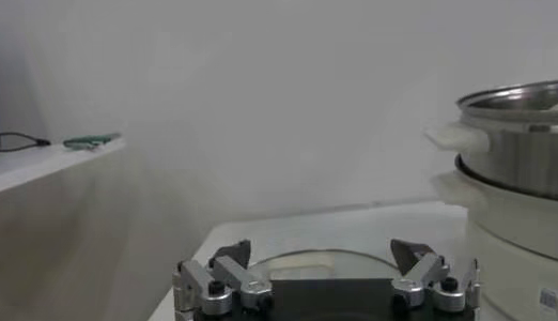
Query: Estimate how far from the lens the point at x=533, y=186 is.
Result: ~28.7 centimetres
Query: Is the point at x=12, y=146 nearer the camera than the point at x=500, y=154, or is it the reverse?
Result: the point at x=500, y=154
Query: Roughly how far is the point at x=148, y=274 from the point at x=533, y=186 in the actual scene?
Result: ~78.4 centimetres
